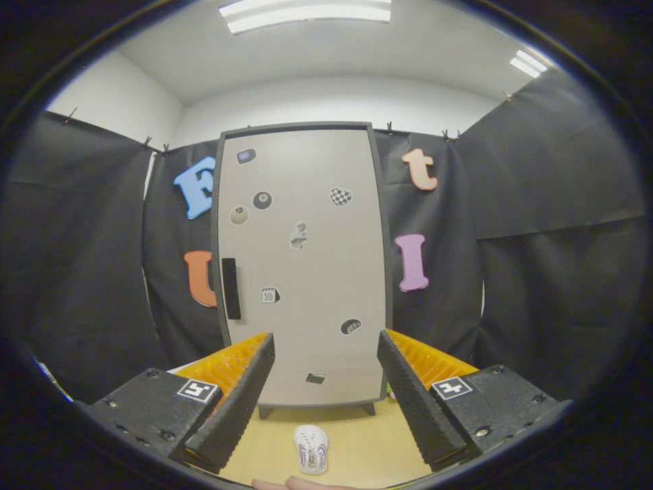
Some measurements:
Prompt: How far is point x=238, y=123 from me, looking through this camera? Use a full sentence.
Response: The distance from the camera to point x=238, y=123 comes out to 38.3 in.

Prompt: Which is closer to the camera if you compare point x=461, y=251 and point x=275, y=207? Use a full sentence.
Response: Point x=461, y=251 and point x=275, y=207 differ in depth, and the closer of them is point x=275, y=207.

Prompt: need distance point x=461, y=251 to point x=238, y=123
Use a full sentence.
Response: Between point x=461, y=251 and point x=238, y=123, the distance is 50.9 in.

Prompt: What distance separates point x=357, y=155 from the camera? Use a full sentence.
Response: The image puts point x=357, y=155 at a depth of 14.2 in.

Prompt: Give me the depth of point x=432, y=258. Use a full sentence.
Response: In camera coordinates, point x=432, y=258 has a depth of 30.4 in.

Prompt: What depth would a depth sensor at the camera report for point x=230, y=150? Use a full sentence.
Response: By my estimate, point x=230, y=150 is 13.7 in from the camera.

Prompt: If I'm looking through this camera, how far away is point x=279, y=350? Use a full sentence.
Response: The range from the camera to point x=279, y=350 is 13.0 in.

